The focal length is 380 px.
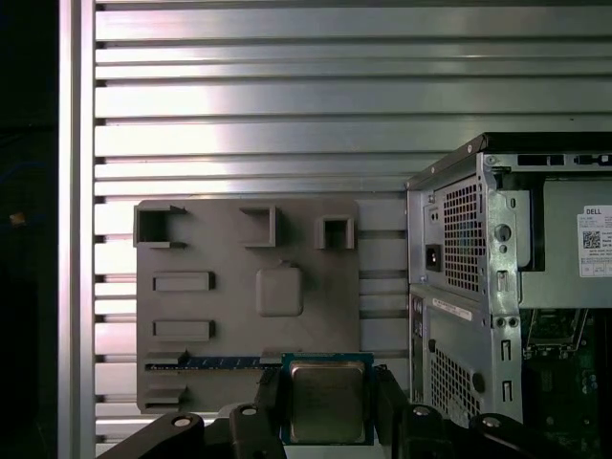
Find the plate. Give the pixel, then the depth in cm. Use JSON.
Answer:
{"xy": [230, 316], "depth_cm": 36.8}

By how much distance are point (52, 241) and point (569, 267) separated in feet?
4.593

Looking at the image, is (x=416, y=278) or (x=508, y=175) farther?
(x=416, y=278)

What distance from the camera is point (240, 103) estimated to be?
1.255 ft

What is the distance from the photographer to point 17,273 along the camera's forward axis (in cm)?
121.0

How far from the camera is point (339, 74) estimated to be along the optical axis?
38.4 centimetres

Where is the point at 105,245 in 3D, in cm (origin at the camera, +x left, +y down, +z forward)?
(20.2, 1.1, 37.8)

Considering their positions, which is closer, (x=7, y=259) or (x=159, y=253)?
(x=159, y=253)

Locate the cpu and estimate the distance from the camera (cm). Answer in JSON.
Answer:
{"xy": [327, 400], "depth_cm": 14.6}

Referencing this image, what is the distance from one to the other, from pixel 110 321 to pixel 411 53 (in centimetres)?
41.0

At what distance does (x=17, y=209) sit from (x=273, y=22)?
124.2 cm

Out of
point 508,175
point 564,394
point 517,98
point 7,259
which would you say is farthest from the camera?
point 7,259

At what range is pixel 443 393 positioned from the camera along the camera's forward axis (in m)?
0.282

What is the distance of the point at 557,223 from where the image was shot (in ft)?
0.728

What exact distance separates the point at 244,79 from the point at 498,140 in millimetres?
267

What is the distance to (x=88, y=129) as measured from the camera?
1.249 feet

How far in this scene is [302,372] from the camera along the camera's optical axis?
146mm

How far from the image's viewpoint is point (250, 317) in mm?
369

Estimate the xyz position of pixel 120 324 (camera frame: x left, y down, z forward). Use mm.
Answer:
(185, 91, 375)
